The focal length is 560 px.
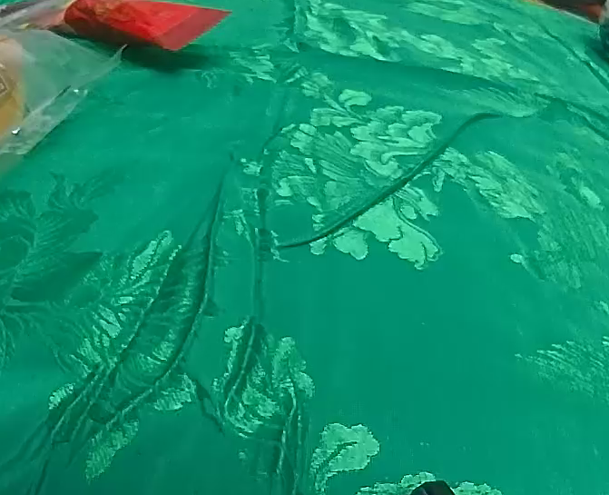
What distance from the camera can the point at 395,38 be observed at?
363mm

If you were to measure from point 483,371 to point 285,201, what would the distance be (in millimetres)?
89

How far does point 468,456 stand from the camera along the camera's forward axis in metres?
0.129

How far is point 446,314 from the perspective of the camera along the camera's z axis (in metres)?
0.166

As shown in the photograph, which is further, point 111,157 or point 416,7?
point 416,7

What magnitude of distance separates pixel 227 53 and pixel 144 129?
10.1 centimetres

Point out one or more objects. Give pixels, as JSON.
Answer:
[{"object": "thin cable", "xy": [389, 190]}]

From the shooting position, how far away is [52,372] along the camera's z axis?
0.422ft

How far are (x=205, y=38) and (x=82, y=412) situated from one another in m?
0.263

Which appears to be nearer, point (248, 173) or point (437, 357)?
point (437, 357)

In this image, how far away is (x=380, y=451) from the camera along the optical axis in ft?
0.416

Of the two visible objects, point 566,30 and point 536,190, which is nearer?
point 536,190

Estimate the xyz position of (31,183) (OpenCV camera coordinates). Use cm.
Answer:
(-10.0, -2.6, 19.0)

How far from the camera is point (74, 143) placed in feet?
0.703

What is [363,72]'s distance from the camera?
0.994ft

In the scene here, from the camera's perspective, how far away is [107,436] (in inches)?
4.64

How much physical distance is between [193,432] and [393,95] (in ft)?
0.702

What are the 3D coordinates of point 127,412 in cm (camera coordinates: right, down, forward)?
(-4.1, 3.9, 12.4)
